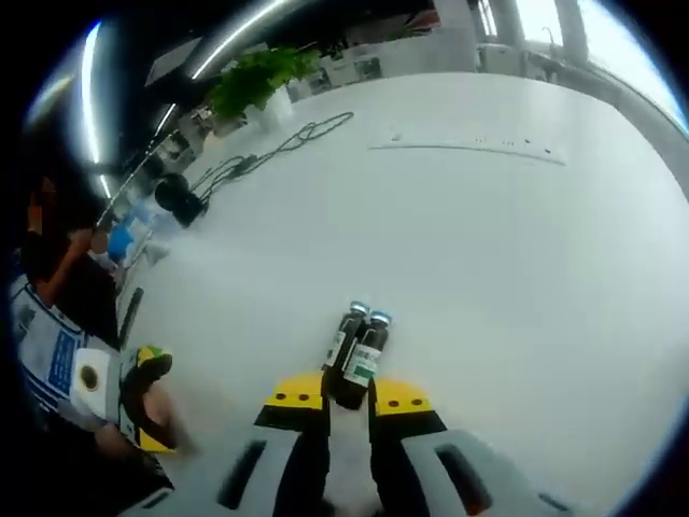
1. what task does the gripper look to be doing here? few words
picking up small dark vials
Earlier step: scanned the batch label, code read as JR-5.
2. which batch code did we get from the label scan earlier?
JR-5
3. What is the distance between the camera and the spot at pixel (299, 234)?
250 mm
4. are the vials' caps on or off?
caps on
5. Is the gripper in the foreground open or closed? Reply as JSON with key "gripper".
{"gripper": "open"}
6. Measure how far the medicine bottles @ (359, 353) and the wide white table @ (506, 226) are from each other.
160 mm
